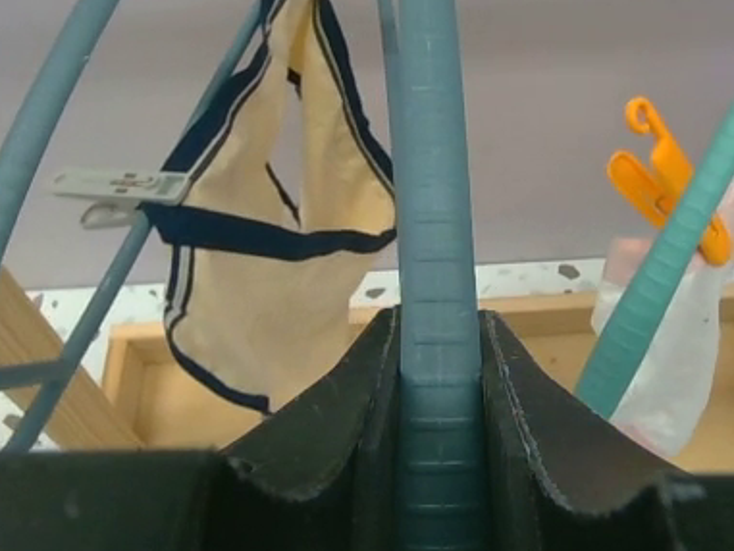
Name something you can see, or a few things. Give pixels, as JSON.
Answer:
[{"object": "teal hanger", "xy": [434, 52]}]

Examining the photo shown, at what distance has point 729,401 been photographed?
0.635 m

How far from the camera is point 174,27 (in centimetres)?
51.0

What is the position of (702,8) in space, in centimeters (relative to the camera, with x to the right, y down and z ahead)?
(22.8, -18.2, 48.7)

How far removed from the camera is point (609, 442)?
8.2 centimetres

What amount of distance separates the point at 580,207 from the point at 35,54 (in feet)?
1.479

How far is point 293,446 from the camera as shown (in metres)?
0.084

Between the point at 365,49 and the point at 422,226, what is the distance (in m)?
0.428

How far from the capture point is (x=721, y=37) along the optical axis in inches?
19.93

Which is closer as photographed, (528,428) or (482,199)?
(528,428)

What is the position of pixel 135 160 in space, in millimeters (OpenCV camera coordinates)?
(-184, -93, 626)

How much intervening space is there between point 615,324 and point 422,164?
134 millimetres

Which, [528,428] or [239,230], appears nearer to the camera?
[528,428]

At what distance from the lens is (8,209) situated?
166mm

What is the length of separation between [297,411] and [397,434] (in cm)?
1.6

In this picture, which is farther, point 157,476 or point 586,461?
point 586,461

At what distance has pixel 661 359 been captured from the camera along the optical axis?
0.311m

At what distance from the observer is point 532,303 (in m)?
0.660
